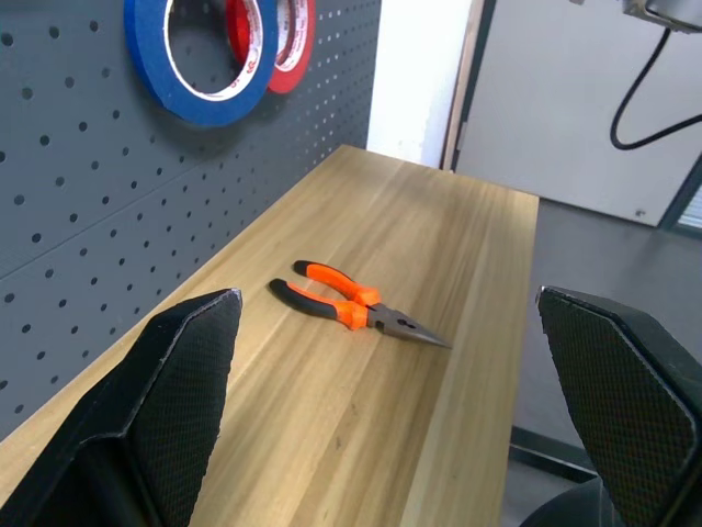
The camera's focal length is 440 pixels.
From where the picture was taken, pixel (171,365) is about 6.8cm away.
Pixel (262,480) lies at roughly 26.1cm from the camera.
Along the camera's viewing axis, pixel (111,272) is 30.1cm out.
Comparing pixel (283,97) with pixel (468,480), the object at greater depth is pixel (283,97).
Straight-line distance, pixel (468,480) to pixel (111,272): 27.7cm.
